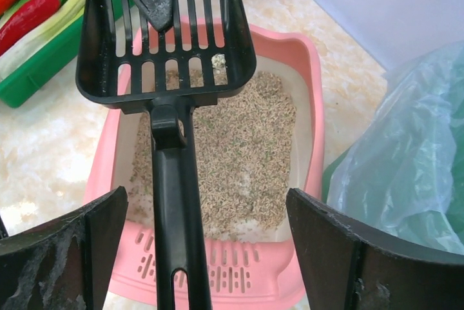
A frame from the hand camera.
Prompt: how far left-right is the black slotted scoop relative to the hand
Response: Looks like 7 mm left.

Prompt: left/right distance from the fingertips to the litter box at (256, 281)
Response: Best guess: 50 mm right.

Prompt: What's the straight-line gap from fingertip to the green tray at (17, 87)?
Response: About 417 mm.

Prompt: If I'm looking through this camera, how far away is the black slotted scoop?
Response: It's 118 mm away.

